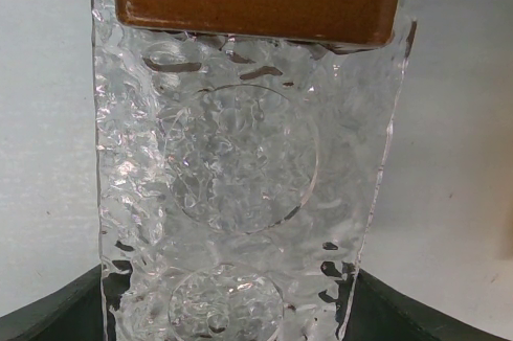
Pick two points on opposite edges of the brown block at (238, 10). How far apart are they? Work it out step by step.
True size ≈ 6.2 cm
Edges: (115, 10), (397, 10)
Size in pixels = 397 − 115 = 282 px
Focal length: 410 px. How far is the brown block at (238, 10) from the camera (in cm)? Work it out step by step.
Distance = focal length × true size / size in pixels = 410 × 6.2 / 282 = 9.0 cm
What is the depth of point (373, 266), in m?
0.211
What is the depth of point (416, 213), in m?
0.200
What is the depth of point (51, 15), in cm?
16.3
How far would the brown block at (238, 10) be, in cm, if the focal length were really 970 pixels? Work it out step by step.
Distance = focal length × true size / size in pixels = 970 × 6.2 / 282 = 21.3 cm
